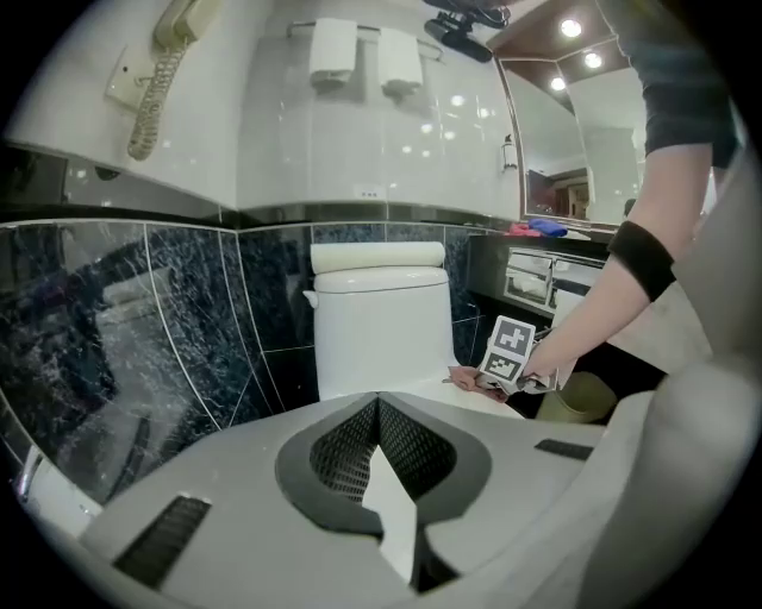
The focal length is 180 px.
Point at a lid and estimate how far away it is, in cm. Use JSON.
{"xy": [387, 277], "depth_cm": 40.1}
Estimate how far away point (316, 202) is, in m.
0.473
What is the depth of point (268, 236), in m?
0.463
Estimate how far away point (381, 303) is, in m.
0.405
